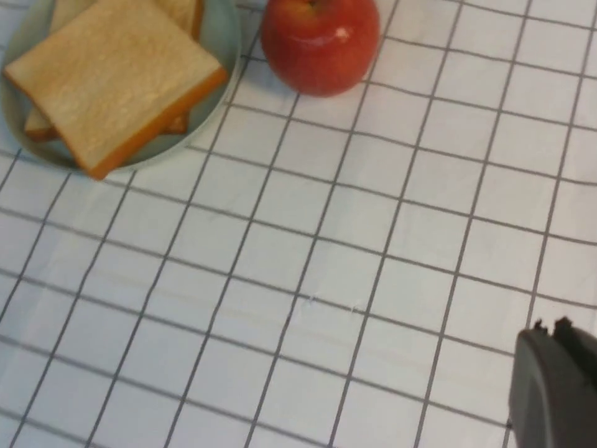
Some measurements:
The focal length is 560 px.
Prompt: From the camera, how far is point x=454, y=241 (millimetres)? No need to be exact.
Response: 361

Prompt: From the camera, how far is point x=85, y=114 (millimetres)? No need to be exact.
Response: 392

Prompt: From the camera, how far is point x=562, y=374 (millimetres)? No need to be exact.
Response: 88

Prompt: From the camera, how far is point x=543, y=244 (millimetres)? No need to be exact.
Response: 350

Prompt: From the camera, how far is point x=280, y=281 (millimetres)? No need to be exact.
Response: 371

